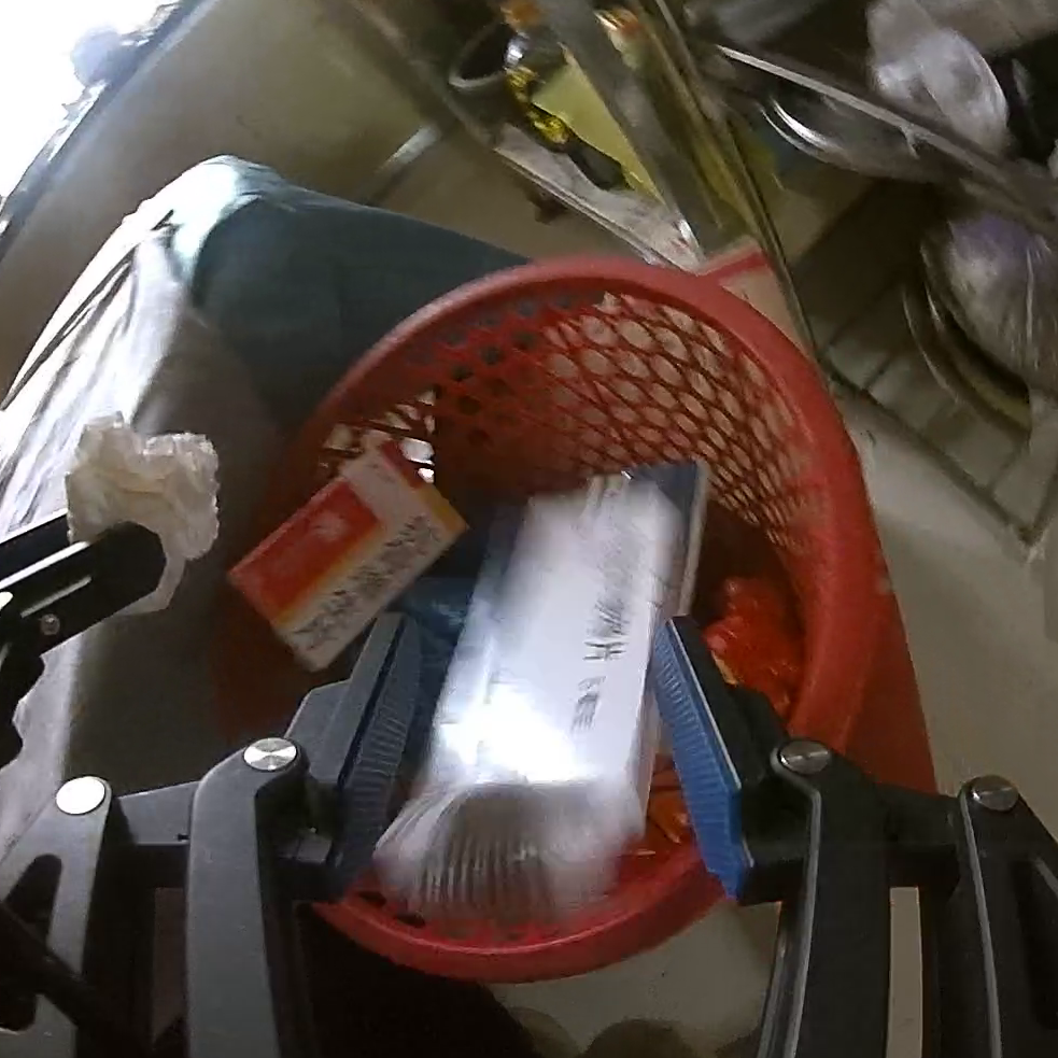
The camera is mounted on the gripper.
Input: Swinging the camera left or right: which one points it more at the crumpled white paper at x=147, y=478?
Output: left
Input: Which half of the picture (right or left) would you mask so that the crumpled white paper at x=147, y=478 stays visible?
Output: right
